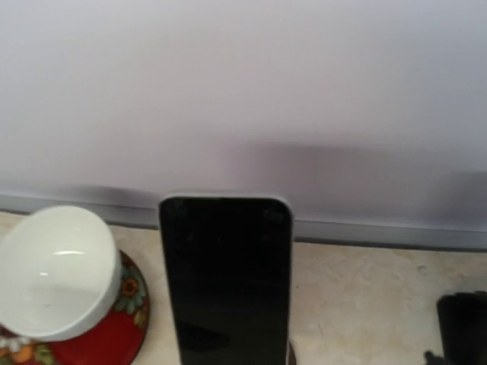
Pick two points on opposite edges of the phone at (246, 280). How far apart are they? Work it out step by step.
Physical size ≈ 6.7 cm
Endpoints: (168, 280), (290, 280)
Apparent size = 290 - 168 = 122 px
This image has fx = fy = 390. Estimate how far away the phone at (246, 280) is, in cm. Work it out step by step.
Distance = focal length * physical size / apparent size = 390 * 6.7 / 122 = 21.4 cm
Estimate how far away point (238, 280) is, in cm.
20.4
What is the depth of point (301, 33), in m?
0.240
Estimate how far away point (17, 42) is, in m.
0.267
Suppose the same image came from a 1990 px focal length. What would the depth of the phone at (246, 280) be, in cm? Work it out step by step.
Distance = focal length * physical size / apparent size = 1990 * 6.7 / 122 = 109.3 cm
